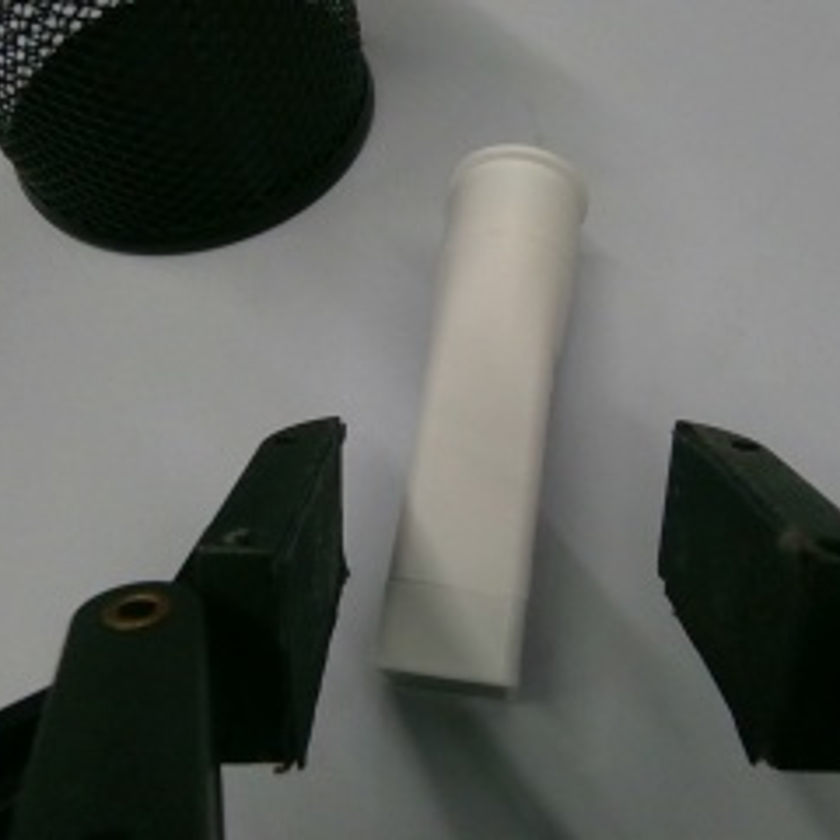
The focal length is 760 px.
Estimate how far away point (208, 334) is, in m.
0.149
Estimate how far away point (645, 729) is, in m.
0.112
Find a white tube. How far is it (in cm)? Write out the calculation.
Pixel: (470, 516)
Edge pixels: (423, 405), (545, 423)
Span in the image = sqrt((545 - 423)^2 + (423 - 405)^2) = 123 px
True span: about 1.8 cm
Distance from the camera = focal length * true span / span in the image = 760 * 1.8 / 123 = 11.1 cm
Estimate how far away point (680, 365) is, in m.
0.140
